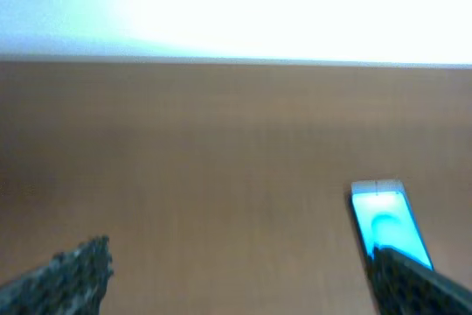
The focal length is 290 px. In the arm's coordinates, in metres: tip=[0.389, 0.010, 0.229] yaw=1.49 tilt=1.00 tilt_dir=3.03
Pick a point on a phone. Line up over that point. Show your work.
Phone: pixel (385, 220)
Where the gripper would land: (230, 307)
Offset right in the image ≈ 0.191 m
Offset up in the image ≈ 0.099 m
Image right, in the arm's axes = (cos(yaw), sin(yaw)) = (cos(1.49), sin(1.49)) = (0.081, 0.997)
Image up, in the arm's axes = (-sin(yaw), cos(yaw)) = (-0.997, 0.081)
Move = offset right × image right + offset up × image up = 0.191 × (0.081, 0.997) + 0.099 × (-0.997, 0.081) = (-0.083, 0.198) m
Target = tip + move = (0.389, 0.010) + (-0.083, 0.198) = (0.306, 0.208) m
Distance to move = √((-0.083)² + 0.198²) = 0.215 m
Lined up before moving (within 0.02 m)? 0.215 ≥ 0.02, so no
